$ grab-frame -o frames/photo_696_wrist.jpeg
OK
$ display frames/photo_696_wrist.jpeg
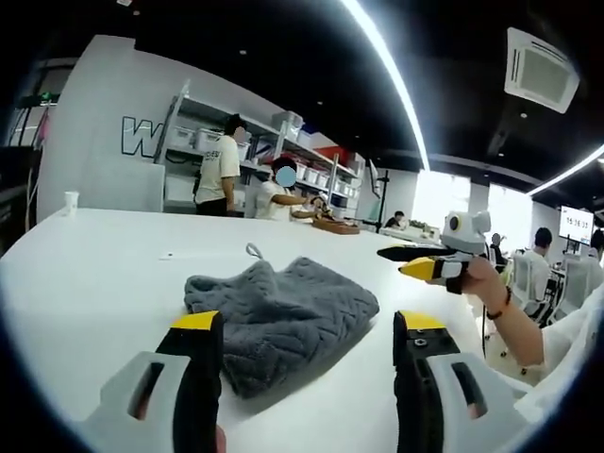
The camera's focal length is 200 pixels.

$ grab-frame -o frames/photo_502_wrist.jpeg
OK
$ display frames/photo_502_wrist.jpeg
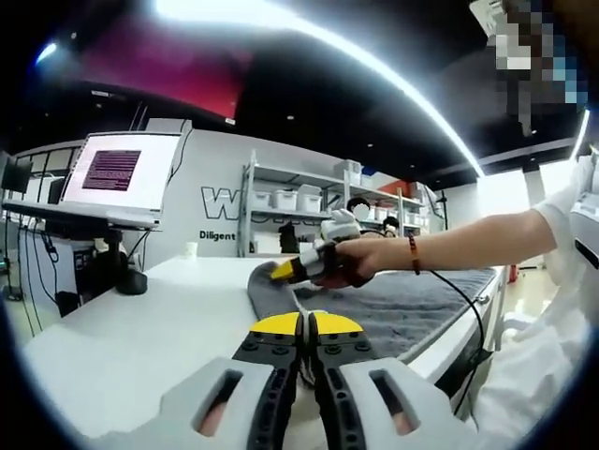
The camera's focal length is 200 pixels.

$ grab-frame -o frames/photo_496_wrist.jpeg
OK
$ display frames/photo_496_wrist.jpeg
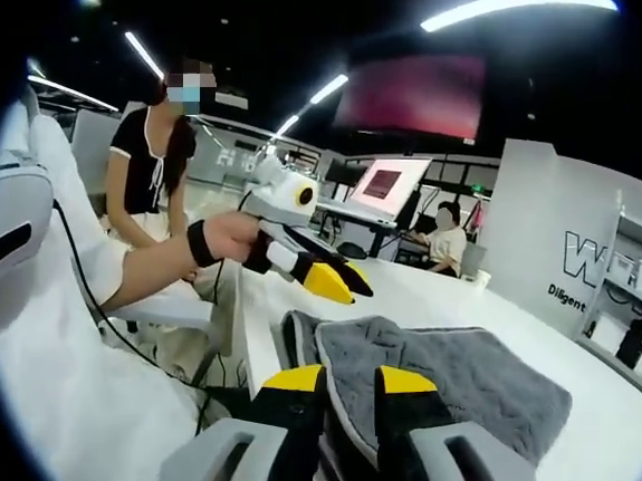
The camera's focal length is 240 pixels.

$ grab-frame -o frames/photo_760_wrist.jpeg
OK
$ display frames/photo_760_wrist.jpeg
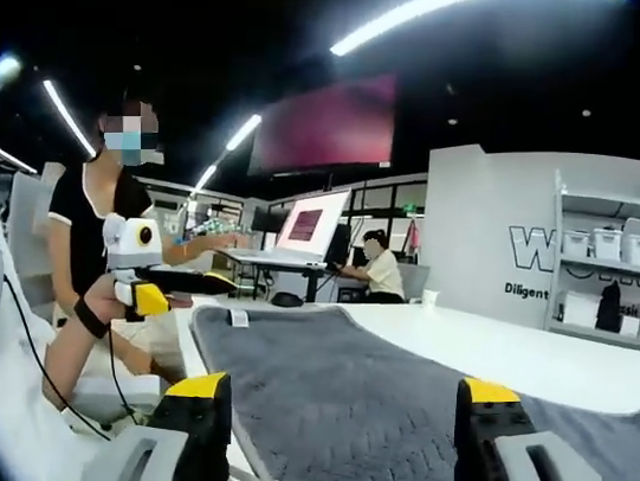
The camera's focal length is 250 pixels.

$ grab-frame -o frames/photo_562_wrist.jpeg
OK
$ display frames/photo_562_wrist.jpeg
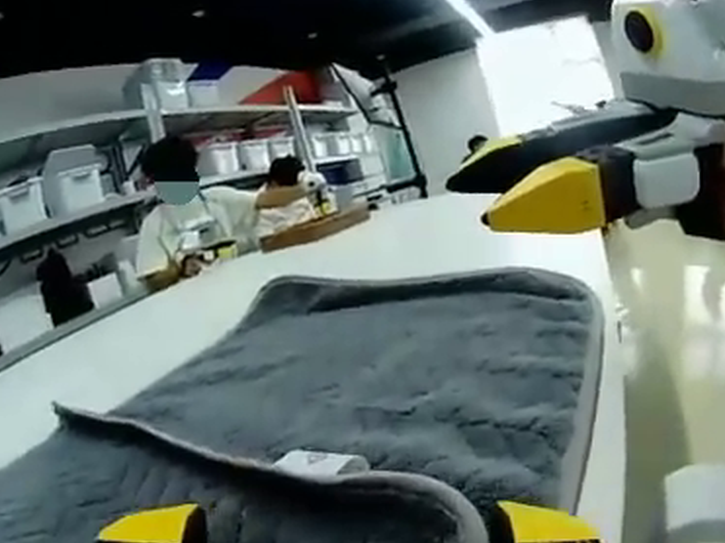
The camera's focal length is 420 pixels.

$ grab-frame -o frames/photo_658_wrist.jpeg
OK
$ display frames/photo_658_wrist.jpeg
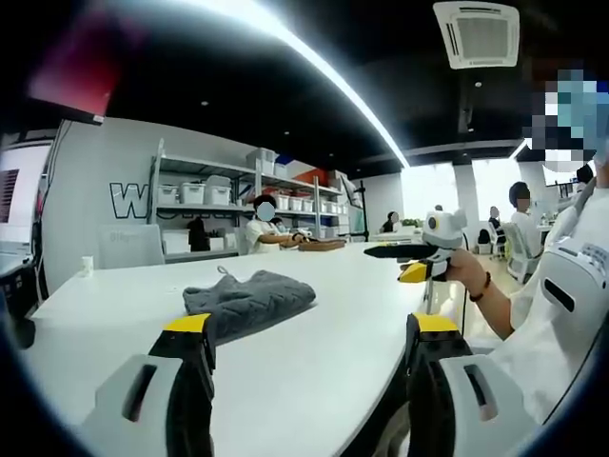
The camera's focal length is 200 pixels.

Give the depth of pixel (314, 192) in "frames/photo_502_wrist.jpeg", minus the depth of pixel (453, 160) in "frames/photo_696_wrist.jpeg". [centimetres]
-121 cm.
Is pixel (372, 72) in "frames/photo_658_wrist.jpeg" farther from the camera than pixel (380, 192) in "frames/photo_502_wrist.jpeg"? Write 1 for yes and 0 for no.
0
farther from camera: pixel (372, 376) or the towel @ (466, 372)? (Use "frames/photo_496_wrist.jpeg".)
The towel @ (466, 372).
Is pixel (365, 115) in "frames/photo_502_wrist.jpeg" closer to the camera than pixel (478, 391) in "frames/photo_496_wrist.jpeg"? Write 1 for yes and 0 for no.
0
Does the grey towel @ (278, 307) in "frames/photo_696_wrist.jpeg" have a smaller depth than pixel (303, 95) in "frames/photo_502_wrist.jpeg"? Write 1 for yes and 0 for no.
1
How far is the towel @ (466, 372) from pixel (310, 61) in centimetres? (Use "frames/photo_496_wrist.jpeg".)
370 cm.
